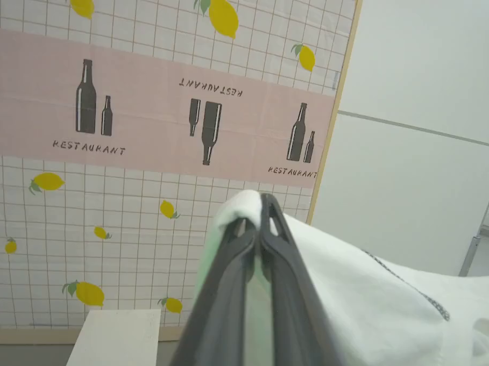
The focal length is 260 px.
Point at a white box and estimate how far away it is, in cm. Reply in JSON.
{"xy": [119, 344], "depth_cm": 71.7}
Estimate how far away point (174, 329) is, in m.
0.901
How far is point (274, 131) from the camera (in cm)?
80.0
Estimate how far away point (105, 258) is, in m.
0.775
